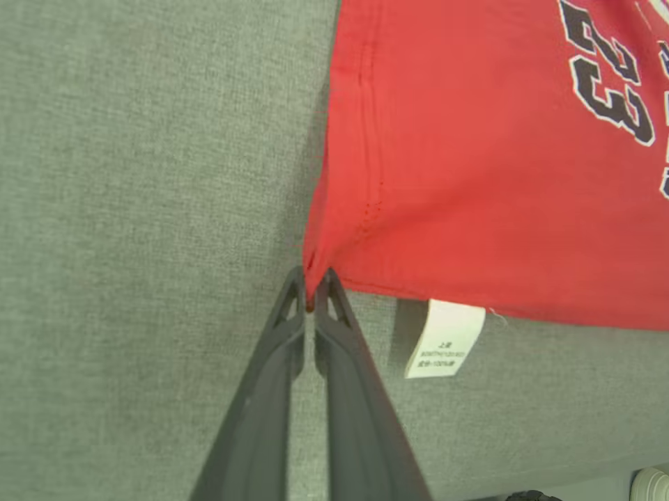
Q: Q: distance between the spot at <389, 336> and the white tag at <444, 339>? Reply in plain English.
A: From the spot at <389, 336> to the white tag at <444, 339> it is 0.8 in.
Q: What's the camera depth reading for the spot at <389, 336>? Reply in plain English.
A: The spot at <389, 336> lies at roughly 5.2 in from the camera.
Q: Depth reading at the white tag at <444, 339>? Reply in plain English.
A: The camera sees the white tag at <444, 339> at a depth of 5.2 in.
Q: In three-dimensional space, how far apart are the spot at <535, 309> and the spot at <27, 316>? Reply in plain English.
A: A string stretched from the spot at <535, 309> to the spot at <27, 316> would measure 7.6 in.
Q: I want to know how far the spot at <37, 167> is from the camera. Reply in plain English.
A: The spot at <37, 167> sits 3.5 in from the camera.
